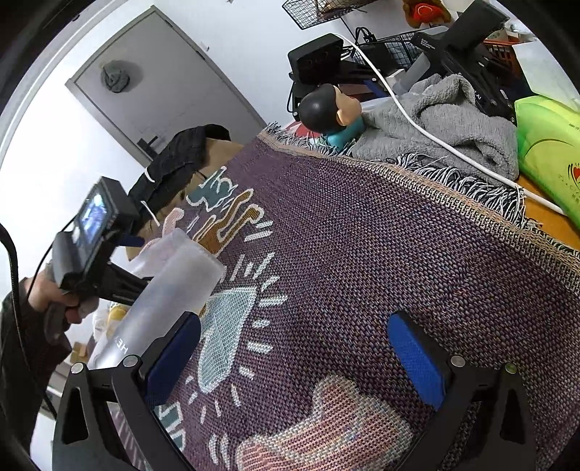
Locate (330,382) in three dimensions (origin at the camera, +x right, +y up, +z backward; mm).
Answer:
(21, -76, -110)

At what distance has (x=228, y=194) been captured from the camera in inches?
15.15

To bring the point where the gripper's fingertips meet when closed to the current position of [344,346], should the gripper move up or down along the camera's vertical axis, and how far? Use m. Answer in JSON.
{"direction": "down", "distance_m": 0.020}

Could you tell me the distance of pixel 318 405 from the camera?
10.5 centimetres

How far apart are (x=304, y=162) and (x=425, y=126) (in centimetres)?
16.4

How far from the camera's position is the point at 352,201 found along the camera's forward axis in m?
0.18

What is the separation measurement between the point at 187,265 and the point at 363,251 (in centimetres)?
16.9

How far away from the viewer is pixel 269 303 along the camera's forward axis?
0.18 m

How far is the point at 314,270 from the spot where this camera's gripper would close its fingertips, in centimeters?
4.6

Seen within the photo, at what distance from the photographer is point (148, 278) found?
255 millimetres

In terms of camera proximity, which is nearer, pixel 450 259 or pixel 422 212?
pixel 450 259

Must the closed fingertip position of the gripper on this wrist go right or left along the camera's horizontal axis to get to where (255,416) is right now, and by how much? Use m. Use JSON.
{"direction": "left", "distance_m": 0.027}

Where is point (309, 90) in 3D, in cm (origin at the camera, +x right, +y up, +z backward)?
(2.7, 26.5, -30.4)

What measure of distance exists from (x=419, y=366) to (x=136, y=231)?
782mm

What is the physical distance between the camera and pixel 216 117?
4.482 ft

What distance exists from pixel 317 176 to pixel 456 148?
0.498 ft

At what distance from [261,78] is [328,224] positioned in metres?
1.24

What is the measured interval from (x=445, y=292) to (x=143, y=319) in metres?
0.25

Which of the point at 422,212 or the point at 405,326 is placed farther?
the point at 422,212

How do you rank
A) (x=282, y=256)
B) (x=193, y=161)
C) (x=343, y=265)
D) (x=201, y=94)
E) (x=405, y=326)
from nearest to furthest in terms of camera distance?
(x=405, y=326)
(x=343, y=265)
(x=282, y=256)
(x=193, y=161)
(x=201, y=94)

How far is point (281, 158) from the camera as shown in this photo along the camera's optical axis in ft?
1.11

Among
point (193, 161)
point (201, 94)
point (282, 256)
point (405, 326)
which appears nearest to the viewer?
point (405, 326)

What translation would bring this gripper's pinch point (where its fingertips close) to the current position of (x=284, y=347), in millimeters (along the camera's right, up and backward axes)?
(-7, -30, -12)

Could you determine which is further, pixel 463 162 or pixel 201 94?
pixel 201 94

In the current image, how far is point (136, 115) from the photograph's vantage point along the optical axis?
41.90 inches

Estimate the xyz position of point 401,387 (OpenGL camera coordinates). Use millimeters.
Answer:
(55, -70, -88)

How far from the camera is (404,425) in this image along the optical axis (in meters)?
0.07
